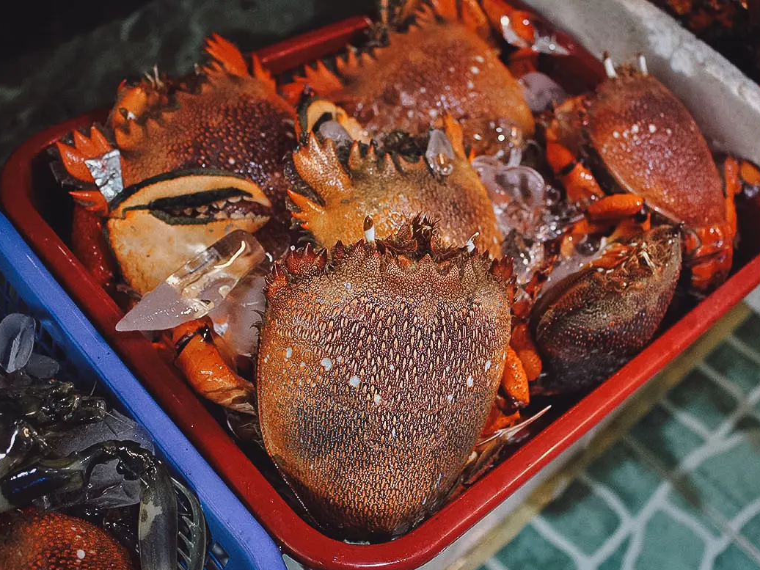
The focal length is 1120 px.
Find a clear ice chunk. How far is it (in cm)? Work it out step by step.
Position in the image: (195, 285)
Edge pixels: (119, 331), (259, 243)
Size in the image = √((259 − 119)² + (331 − 243)²) = 165 px
Real size ≈ 7.6 cm
Distance = focal length × real size / size in the image = 1120 × 7.6 / 165 = 51.6 cm
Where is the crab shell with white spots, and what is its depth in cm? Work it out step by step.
Position in the image: (381, 375)
Edge pixels: (334, 534), (423, 223)
Size in the image = √((423 − 334)² + (534 − 223)²) = 323 px
Real size ≈ 13.7 cm
Distance = focal length × real size / size in the image = 1120 × 13.7 / 323 = 47.5 cm
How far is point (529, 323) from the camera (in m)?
0.575
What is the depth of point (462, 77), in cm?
63.6
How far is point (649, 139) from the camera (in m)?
0.618
